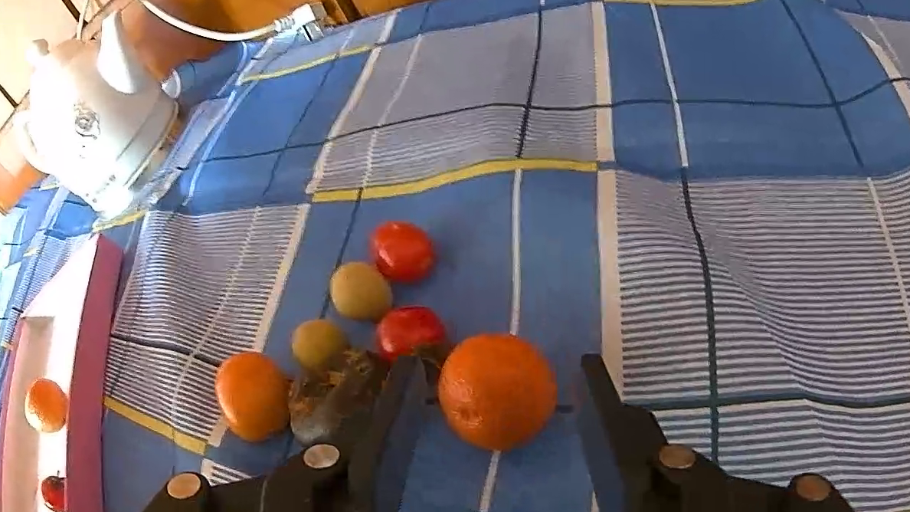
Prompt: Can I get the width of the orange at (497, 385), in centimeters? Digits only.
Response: 3.7

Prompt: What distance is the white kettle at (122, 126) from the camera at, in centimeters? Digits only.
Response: 32.3

